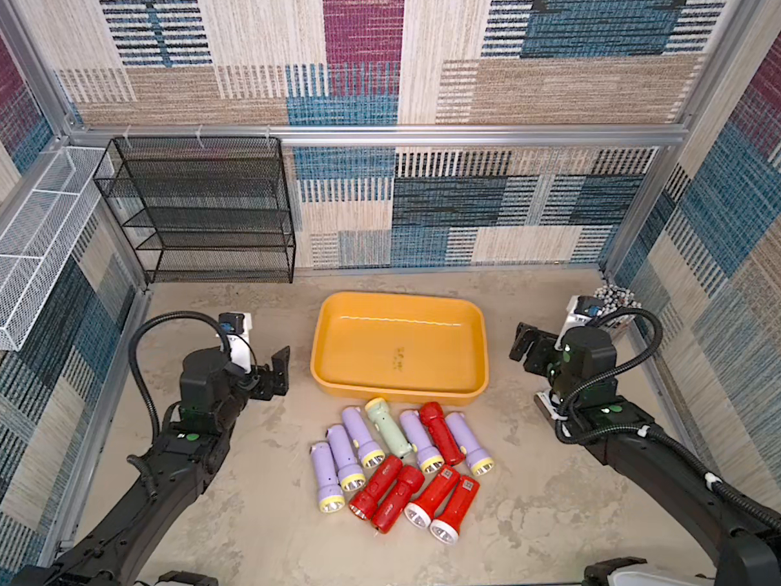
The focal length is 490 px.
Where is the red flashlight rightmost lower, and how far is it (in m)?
(445, 527), 0.798 m
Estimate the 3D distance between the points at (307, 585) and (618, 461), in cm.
51.1
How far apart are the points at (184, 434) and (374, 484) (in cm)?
36.6
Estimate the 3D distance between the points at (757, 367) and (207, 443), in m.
0.879
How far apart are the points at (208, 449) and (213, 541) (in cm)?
31.6
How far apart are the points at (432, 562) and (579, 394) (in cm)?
38.3
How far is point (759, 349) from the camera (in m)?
0.809
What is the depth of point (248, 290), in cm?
120.2
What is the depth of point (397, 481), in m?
0.870
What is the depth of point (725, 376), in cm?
88.9
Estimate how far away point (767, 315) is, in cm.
78.9
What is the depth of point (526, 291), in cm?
119.5
